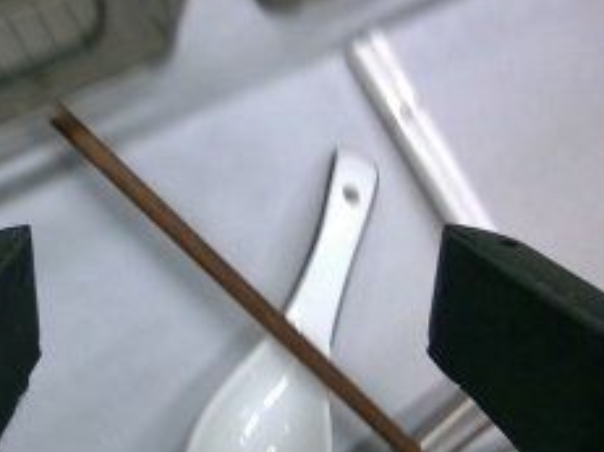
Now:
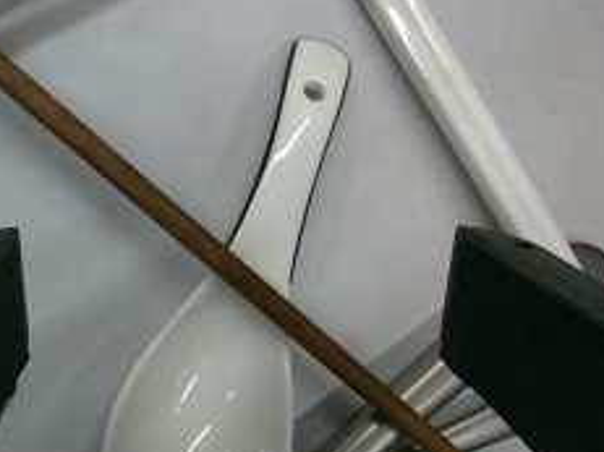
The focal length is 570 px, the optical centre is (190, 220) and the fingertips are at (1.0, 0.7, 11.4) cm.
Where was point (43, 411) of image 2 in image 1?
[130, 445]
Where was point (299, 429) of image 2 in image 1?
out of view
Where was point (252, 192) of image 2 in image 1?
[301, 272]
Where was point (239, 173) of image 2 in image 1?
[291, 257]
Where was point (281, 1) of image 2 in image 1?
[323, 121]
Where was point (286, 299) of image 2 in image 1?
[327, 359]
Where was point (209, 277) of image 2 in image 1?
[267, 339]
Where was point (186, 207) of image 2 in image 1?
[248, 281]
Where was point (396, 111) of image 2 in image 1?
[414, 213]
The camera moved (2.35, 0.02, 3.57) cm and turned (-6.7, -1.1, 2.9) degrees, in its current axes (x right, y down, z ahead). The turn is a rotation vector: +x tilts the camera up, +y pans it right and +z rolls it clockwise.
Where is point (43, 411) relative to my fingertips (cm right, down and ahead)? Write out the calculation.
Match in image 1: (130, 445)
Lens distortion: small
Corrected for the turn = (130, 445) rotated by (6.7, 1.1, -2.9) degrees = (152, 373)
Shift in x = 152 − 43 = 109 px
Pixels from centre = 152 − 190 = -38 px
Depth = (focal length × move right − pixels from centre × move ahead) ÷ shift = (570 × 2.35 − (-38) × 3.57) ÷ 109 = (1339.5 − (-135.66)) ÷ 109 = 1475.16 ÷ 109 = 13.5 cm
Right of the camera = (x − centre x) × depth ÷ focal length = (43 − 190) × 13.5 ÷ 570 = -3.5 cm
Down from the camera = (y − centre y) × depth ÷ focal length = (411 − 220) × 13.5 ÷ 570 = 4.5 cm
Offset = (right, down, depth) − fingertips = (-3.5, 4.5, 13.5) − (1.0, 0.7, 11.4) = (-4.5, 3.8, 2.1) cm
Is that point where the fingertips would close? no
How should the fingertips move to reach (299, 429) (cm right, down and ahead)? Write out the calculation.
Match in image 1: out of view, so can't triangulate
Estimated depth ≈ 14.6 cm
Right of the camera = (x − centre x) × depth ÷ focal length = (299 − 190) × 14.6 ÷ 570 = 2.8 cm
Down from the camera = (y − centre y) × depth ÷ focal length = (429 − 220) × 14.6 ÷ 570 = 5.4 cm
Offset = (right, down, depth) − fingertips = (2.8, 5.4, 14.6) − (1.0, 0.7, 11.4) = (1.8, 4.7, 3.2) cm
Is that point where the fingertips would close? no
